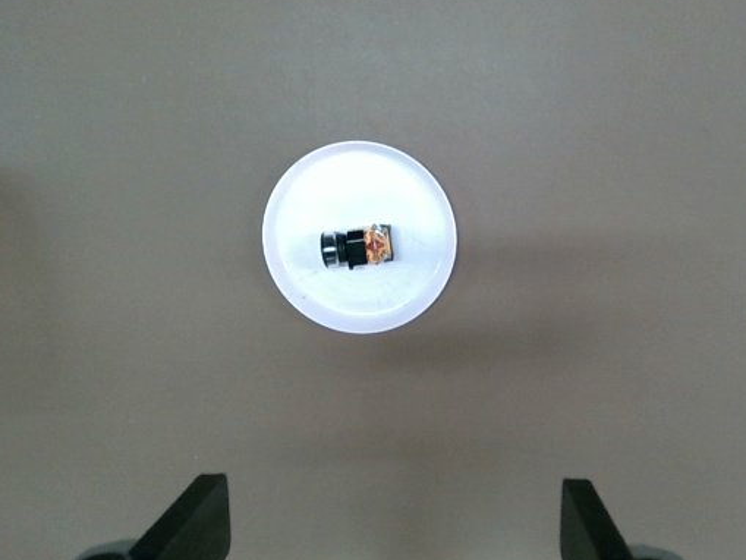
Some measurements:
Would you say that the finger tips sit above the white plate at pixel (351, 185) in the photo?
No
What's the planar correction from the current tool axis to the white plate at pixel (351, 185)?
Left: 6.7 centimetres, up: 11.1 centimetres
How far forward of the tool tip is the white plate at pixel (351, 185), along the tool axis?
38.9 centimetres
